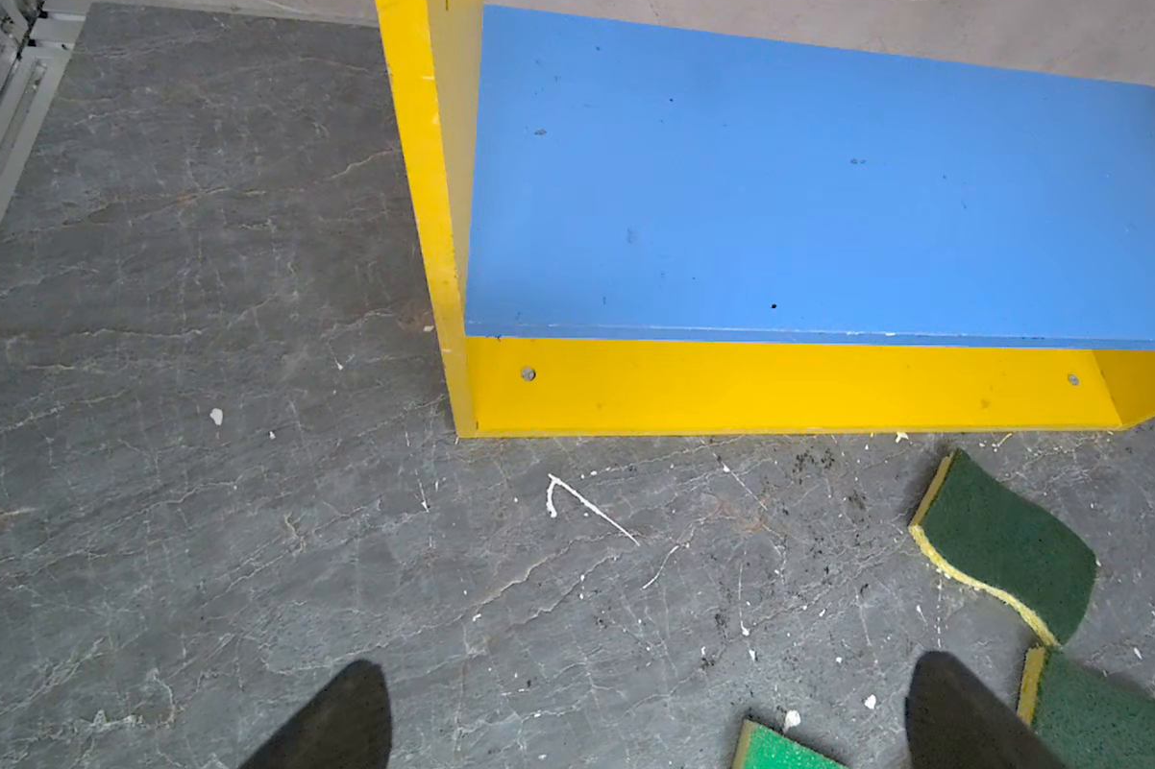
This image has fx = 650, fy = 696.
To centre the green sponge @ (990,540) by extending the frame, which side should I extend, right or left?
right

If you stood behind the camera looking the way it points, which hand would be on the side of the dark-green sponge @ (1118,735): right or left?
right

